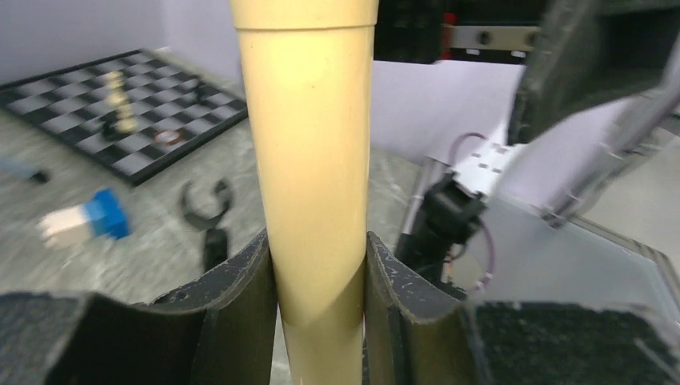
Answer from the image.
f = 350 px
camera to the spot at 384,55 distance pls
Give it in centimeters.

17.0

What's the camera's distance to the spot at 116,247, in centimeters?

44.0

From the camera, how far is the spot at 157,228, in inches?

18.7

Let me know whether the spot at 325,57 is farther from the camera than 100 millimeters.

no

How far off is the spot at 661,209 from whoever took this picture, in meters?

0.714

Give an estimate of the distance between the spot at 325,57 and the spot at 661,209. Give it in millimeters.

930

